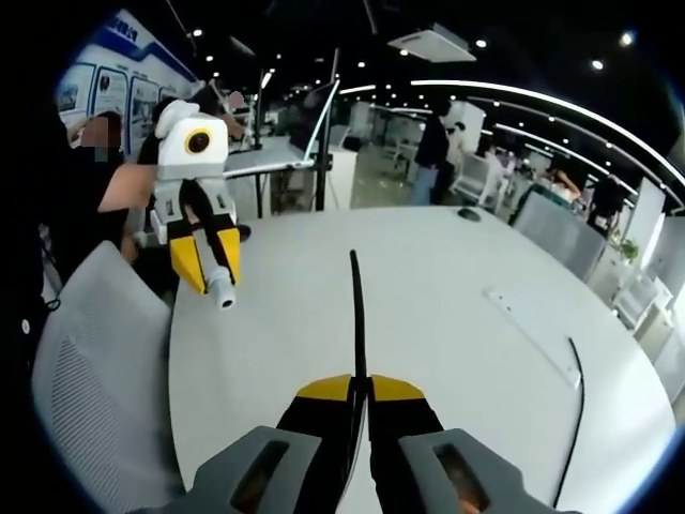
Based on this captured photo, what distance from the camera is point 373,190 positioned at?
341.4 cm

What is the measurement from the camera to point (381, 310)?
0.36 m

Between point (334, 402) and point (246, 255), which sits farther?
point (246, 255)

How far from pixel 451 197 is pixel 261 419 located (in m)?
3.05

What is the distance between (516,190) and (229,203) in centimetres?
546.1

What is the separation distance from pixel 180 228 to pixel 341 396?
0.17m

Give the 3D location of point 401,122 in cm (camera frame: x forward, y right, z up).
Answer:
(444.2, 118.7, 336.6)

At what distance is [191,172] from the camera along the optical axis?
0.17 metres

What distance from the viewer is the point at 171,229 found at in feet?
0.46

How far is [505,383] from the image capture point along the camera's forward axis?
0.25m

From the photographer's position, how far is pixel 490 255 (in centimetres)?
57.4

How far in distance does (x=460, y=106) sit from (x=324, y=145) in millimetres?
5385

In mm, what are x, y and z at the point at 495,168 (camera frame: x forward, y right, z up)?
(2177, 1753, 1197)

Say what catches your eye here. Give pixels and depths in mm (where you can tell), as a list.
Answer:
- gland [223, 293]: 138 mm
- cable [358, 311]

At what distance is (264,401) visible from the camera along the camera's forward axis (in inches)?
8.51

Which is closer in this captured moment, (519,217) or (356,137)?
(519,217)

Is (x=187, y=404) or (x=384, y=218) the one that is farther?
(x=384, y=218)

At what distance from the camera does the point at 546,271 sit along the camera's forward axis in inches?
21.88
